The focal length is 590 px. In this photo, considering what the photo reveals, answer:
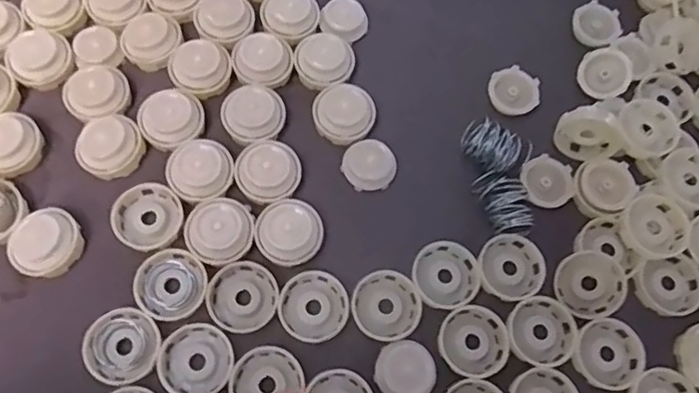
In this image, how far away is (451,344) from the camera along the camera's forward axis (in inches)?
20.41

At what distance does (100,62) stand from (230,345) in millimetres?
304

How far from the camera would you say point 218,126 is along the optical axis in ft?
1.873

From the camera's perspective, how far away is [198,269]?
52.6 centimetres

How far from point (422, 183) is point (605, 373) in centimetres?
23.5

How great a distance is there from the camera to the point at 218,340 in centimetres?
50.6

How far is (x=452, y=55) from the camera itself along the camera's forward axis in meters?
0.640

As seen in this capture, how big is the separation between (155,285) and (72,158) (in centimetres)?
15.3

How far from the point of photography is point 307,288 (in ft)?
1.742

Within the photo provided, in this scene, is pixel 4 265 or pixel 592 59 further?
pixel 592 59

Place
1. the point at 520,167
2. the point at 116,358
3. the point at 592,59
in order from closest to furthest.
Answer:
the point at 116,358, the point at 520,167, the point at 592,59

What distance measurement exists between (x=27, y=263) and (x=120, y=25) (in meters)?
0.251

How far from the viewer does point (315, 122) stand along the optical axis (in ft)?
1.884

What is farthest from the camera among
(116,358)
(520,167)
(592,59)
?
(592,59)

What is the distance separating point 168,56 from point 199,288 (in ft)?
0.755

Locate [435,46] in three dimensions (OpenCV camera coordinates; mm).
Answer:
(96, -166, 647)

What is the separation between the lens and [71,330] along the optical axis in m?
0.496

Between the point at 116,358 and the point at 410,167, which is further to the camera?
the point at 410,167

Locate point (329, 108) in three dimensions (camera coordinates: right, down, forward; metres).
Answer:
(-0.019, -0.085, 0.563)

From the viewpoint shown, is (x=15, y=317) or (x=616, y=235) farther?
(x=616, y=235)

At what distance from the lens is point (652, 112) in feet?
1.935

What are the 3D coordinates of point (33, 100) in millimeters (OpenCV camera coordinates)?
(-308, -94, 571)

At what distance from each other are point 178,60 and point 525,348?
0.418 m
